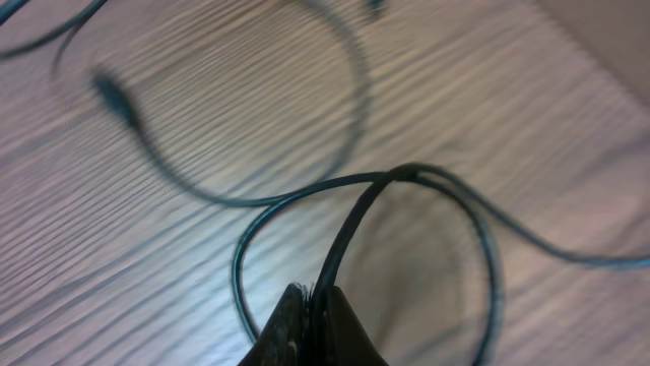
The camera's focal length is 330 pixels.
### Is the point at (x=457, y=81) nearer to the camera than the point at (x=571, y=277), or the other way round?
The point at (x=571, y=277)

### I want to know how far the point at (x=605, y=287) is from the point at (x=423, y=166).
Roughly 11.8cm

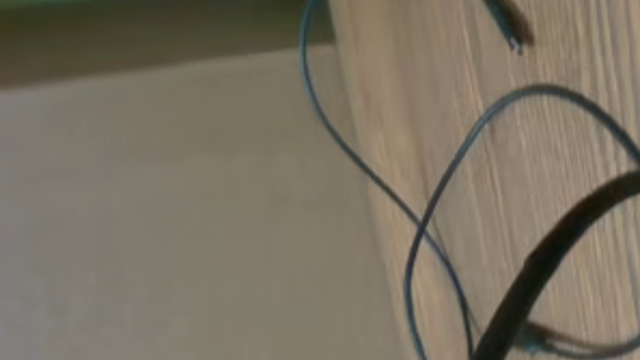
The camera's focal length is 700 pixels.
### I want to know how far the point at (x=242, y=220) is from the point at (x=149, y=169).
Roughly 7.1cm

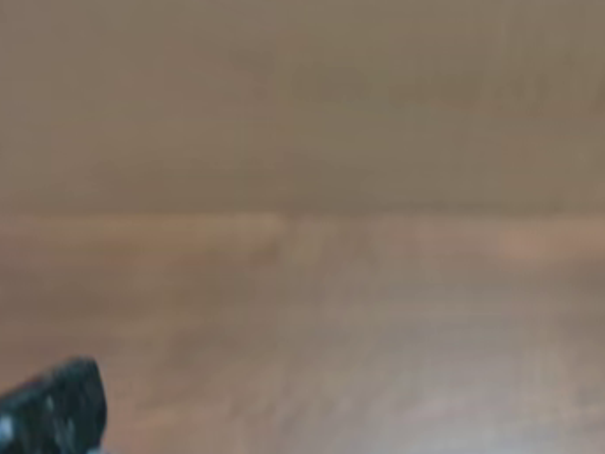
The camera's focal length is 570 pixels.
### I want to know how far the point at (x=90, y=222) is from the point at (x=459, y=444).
Roughly 50.8cm

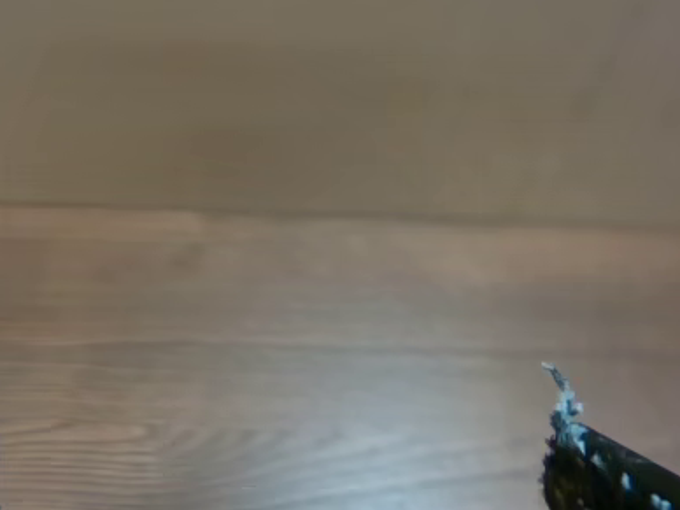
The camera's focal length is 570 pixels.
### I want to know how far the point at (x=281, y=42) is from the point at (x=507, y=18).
Roughly 18.3cm

